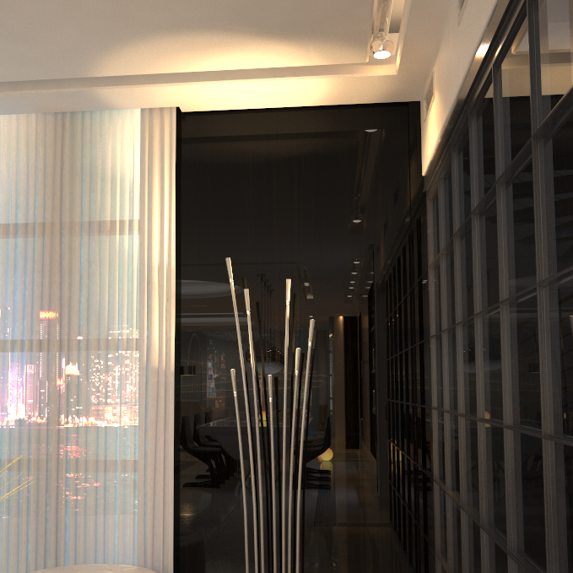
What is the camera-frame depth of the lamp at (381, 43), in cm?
334.9
